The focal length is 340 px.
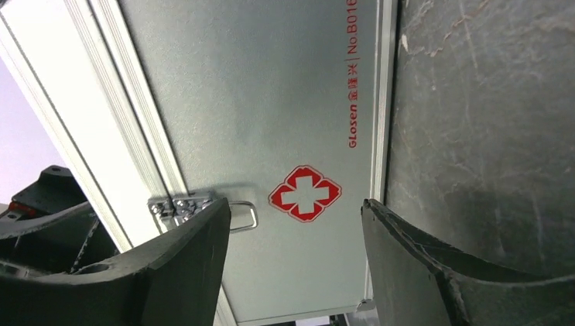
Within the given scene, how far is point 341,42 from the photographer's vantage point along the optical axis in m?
0.141

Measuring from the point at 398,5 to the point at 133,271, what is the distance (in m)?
0.135

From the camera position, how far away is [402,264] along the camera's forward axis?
0.301 feet

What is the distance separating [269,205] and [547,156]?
136mm

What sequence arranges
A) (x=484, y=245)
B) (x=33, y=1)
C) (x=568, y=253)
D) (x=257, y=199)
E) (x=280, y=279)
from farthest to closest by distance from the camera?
(x=280, y=279), (x=257, y=199), (x=33, y=1), (x=484, y=245), (x=568, y=253)

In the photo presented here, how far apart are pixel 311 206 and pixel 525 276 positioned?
13.0cm

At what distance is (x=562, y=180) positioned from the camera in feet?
0.215

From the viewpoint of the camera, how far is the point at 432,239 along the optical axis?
94 millimetres

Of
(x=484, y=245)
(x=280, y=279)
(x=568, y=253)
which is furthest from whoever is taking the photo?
(x=280, y=279)

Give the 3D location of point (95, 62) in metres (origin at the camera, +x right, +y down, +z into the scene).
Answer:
(-0.078, -0.041, 0.139)

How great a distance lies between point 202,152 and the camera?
164 mm

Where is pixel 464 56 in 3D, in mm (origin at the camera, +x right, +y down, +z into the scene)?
(51, -30, 94)

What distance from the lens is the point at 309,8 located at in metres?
0.133

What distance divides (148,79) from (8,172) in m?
0.833

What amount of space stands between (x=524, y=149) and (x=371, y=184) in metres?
0.111

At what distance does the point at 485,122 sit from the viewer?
8.9cm

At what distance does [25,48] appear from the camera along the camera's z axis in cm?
13.5

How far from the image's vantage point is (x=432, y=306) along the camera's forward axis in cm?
7.0

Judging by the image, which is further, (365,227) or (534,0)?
(365,227)

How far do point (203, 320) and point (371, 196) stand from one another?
11.5cm

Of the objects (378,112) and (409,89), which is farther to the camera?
(378,112)

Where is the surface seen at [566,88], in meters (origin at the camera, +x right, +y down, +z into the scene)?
(0.054, -0.014, 0.062)

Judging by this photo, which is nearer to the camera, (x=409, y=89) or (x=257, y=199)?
(x=409, y=89)
